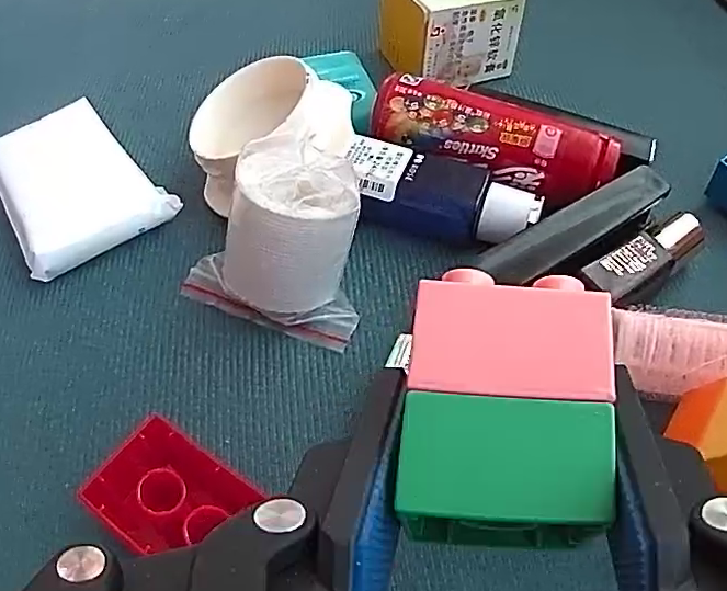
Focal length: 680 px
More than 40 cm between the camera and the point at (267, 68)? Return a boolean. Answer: false
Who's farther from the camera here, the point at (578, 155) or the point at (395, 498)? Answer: point at (578, 155)
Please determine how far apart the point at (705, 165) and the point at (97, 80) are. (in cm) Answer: 28.6
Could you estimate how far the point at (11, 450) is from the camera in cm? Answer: 18.3
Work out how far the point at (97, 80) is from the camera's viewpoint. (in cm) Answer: 29.3
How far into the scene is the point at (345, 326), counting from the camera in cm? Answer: 21.3
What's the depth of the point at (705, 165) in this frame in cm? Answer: 26.7
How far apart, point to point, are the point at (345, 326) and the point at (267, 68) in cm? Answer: 10.1
